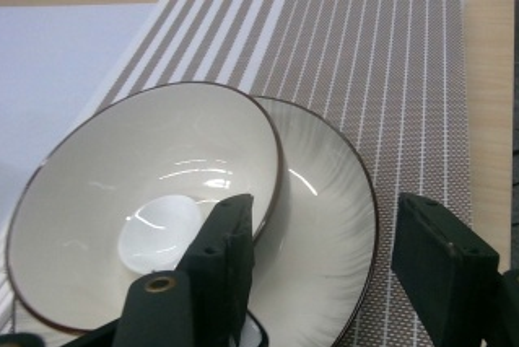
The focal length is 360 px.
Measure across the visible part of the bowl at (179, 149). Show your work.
Physical size ≈ 11.3 cm
Opposite edges: (8, 273), (269, 119)
Size in pixels = √((269 - 8)² + (273 - 119)²) = 303 px
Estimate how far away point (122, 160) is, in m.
0.18
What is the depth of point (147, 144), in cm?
17.9
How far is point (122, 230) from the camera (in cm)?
18.1
